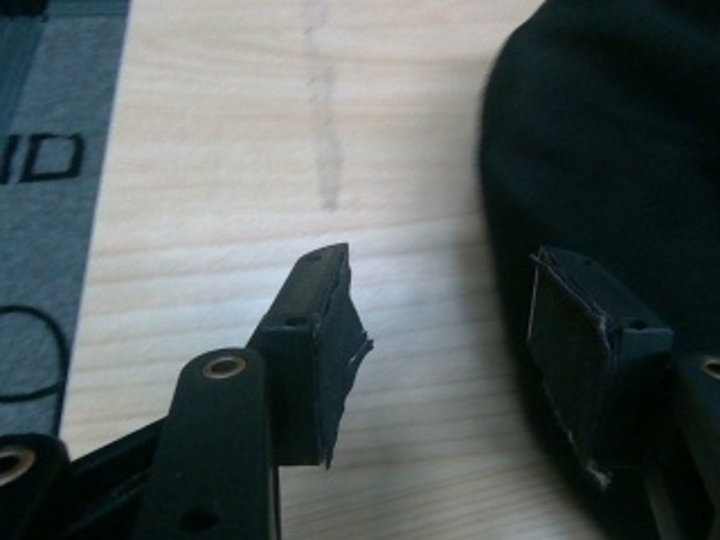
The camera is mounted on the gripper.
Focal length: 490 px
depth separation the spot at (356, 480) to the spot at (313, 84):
6 centimetres
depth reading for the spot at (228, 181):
18 centimetres
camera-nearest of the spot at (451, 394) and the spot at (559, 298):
the spot at (559, 298)
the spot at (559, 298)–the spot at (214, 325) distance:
11 centimetres
